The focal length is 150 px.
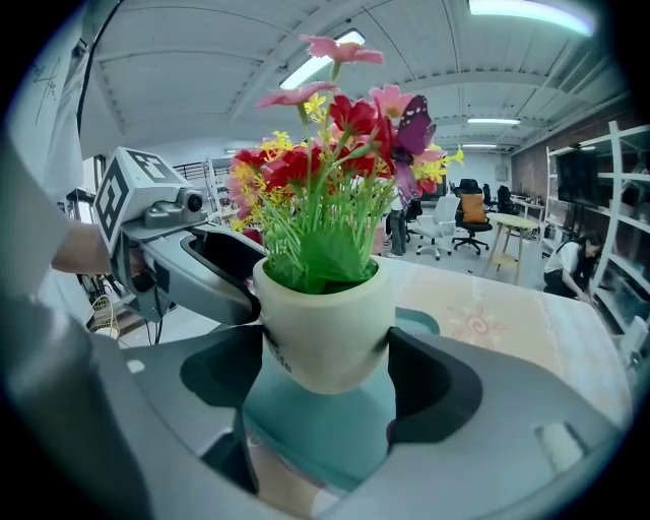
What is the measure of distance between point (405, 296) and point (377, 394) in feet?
0.652

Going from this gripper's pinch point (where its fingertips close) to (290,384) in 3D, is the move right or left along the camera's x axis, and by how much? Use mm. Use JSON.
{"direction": "left", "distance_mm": 35}

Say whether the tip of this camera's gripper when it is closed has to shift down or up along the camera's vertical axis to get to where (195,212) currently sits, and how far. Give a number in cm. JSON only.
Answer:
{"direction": "up", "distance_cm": 10.0}

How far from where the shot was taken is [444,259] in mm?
1905

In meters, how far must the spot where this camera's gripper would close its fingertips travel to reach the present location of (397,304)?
0.217

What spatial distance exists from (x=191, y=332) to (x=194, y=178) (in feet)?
29.203

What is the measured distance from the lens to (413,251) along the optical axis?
2.313 m

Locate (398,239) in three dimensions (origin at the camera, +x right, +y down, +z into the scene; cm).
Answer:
(108.5, -23.5, 215.6)

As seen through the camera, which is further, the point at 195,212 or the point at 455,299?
the point at 455,299

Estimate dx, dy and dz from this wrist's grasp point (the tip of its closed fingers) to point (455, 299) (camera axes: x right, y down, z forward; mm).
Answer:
(262, 34, 137)

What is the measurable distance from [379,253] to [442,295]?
5.570 ft

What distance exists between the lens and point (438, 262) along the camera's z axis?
1.869 meters

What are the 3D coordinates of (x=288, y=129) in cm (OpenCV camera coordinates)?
(-92.0, -316.1, 319.8)

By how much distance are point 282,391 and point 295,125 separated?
181.17 inches

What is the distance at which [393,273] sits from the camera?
0.369 meters

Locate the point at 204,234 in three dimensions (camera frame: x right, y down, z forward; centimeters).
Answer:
(-13.0, -2.2, 14.0)

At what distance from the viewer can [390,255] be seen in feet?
7.289

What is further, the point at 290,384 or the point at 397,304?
the point at 397,304

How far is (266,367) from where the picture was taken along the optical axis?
0.176 meters

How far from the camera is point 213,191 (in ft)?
6.015

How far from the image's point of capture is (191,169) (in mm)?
5361

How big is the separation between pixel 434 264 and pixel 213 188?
3265mm

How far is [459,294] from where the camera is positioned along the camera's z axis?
0.253 meters

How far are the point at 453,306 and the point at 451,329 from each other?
6.2cm
